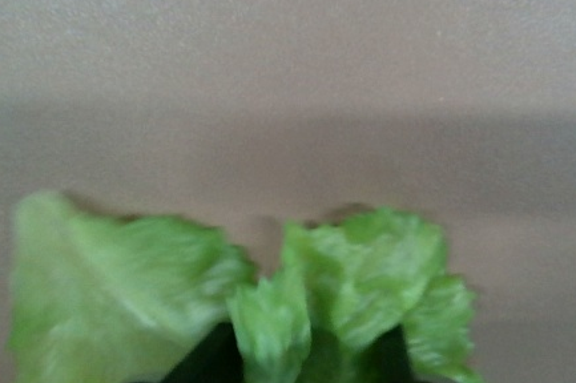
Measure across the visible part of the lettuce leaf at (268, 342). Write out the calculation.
Real span: about 13.3 cm
Edges: (12, 331), (468, 352)
Apparent span = sqrt((468 - 12)^2 + (352 - 331)^2) = 456 px
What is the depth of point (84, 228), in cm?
14.4
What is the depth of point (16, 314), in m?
0.148
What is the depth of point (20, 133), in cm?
14.2
